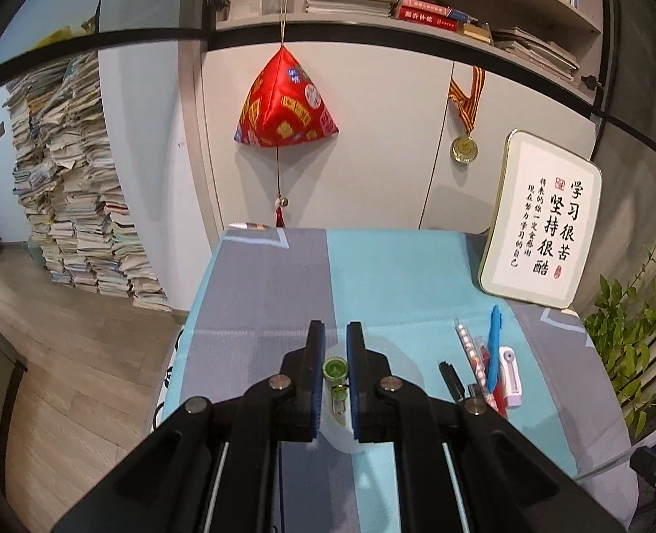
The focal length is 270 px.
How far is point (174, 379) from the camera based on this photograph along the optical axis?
0.24 meters

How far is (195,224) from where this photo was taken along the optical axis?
0.60 metres

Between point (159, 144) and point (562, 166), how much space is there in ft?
2.40

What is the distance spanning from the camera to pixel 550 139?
0.47 metres

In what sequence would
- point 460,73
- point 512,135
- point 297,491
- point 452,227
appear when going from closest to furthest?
point 297,491 < point 512,135 < point 460,73 < point 452,227

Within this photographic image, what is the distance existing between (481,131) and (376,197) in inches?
11.95

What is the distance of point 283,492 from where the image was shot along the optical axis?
168mm

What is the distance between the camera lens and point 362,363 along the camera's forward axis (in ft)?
0.29

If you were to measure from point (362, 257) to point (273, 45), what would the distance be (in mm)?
438

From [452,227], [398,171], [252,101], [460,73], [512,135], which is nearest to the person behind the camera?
[512,135]

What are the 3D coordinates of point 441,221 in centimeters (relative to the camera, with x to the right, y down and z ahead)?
(29.9, -11.7, 66.7)

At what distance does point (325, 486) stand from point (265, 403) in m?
0.18

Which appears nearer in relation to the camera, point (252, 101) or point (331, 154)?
point (252, 101)

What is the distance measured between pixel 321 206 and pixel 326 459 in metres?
0.55

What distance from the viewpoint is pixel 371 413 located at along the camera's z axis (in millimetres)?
69

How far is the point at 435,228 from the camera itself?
2.234ft

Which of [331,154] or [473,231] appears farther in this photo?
[473,231]

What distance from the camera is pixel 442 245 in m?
0.42

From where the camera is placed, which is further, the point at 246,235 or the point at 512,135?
the point at 246,235

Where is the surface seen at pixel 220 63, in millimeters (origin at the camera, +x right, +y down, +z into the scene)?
(-221, -404, 402)

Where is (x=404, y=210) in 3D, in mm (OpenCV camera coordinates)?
(189, -138, 648)

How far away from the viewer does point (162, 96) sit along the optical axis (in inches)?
15.12

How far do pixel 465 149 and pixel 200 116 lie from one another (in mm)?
590
